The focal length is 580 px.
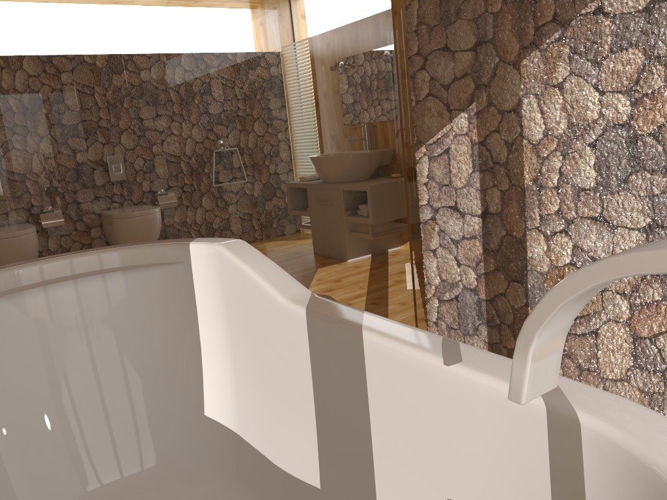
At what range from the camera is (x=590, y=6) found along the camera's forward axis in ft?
5.36

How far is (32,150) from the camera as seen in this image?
14.1 feet

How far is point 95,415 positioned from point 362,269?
256cm

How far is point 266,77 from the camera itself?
529 centimetres

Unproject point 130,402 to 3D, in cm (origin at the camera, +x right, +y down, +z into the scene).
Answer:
(-58, 43, 165)

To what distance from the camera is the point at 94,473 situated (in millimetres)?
1554

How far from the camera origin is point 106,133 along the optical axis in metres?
4.56

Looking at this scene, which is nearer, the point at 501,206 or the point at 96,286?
the point at 96,286

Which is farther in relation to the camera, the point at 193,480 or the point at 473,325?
the point at 473,325

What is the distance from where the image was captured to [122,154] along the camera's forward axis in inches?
183

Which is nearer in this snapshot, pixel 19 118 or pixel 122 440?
pixel 122 440

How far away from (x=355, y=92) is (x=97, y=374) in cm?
346

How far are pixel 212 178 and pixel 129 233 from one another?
964mm

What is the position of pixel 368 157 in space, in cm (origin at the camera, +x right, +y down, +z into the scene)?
(25, -67, 416)

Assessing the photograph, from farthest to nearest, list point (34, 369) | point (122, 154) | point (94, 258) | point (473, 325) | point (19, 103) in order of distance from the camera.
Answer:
point (122, 154), point (19, 103), point (473, 325), point (94, 258), point (34, 369)

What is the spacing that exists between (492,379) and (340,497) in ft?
1.70

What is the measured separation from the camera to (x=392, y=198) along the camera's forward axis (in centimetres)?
399

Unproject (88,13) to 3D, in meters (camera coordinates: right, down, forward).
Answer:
(-1.87, -1.80, 4.39)

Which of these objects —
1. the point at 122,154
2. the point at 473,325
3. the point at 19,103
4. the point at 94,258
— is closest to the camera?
the point at 94,258

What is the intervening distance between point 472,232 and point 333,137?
2978 mm

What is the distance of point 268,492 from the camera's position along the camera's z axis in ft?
4.58

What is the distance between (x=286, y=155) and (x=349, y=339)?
4.55 m

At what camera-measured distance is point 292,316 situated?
1272mm
